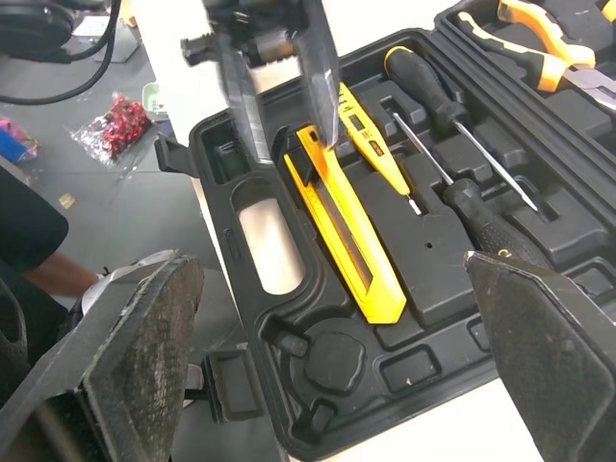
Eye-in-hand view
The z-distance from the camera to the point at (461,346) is 17cm.
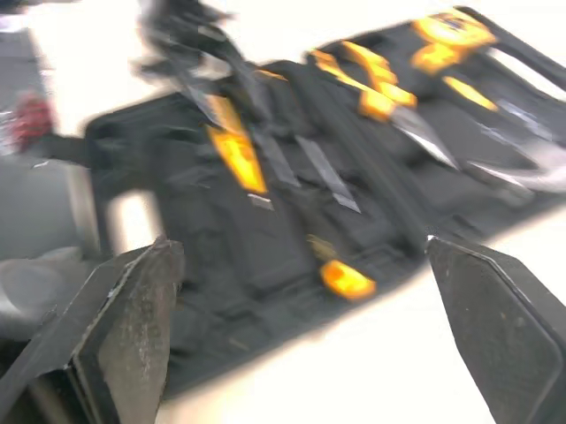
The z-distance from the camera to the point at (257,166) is 26cm.
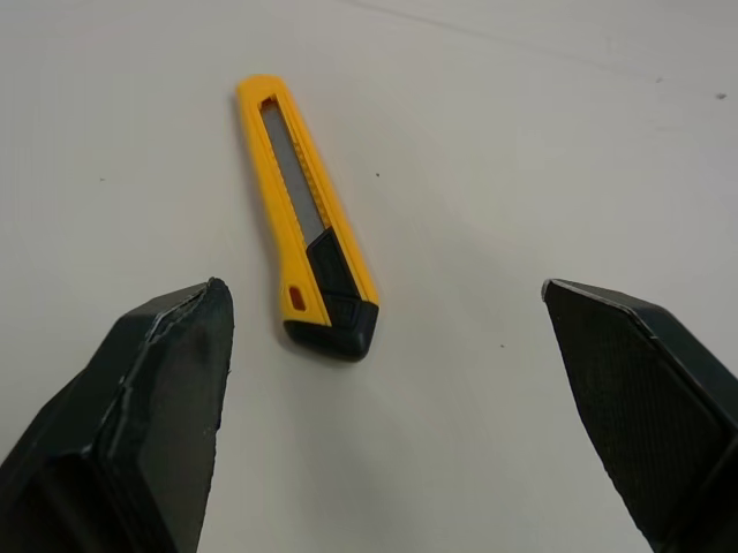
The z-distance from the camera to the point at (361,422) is 15cm.
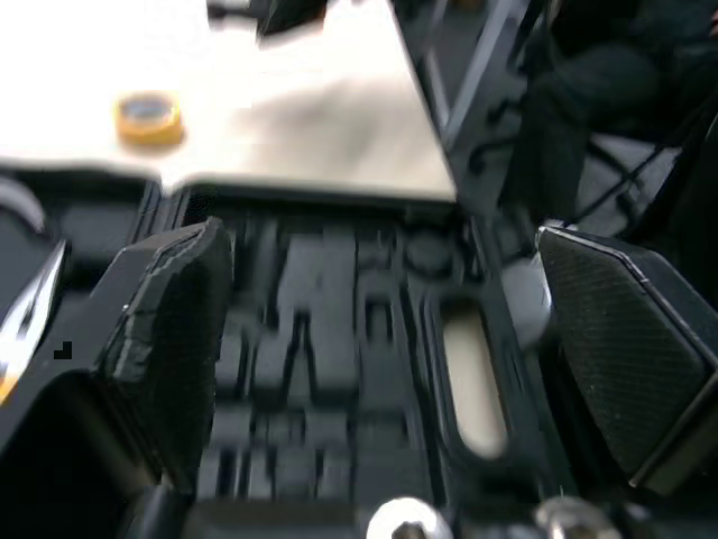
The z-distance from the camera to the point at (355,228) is 31cm.
